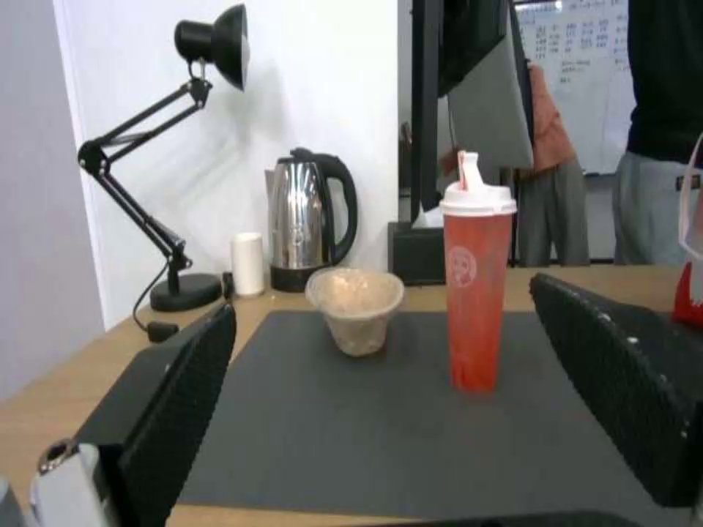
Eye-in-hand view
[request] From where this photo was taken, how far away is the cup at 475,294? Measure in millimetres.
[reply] I'd estimate 414 mm.
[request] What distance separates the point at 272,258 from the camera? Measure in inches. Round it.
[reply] The camera is 32 in from the point at 272,258.
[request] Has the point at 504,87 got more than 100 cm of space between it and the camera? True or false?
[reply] True
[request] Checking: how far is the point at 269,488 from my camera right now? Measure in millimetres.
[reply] Estimated at 326 mm.
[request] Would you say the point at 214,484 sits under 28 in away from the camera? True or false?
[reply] True
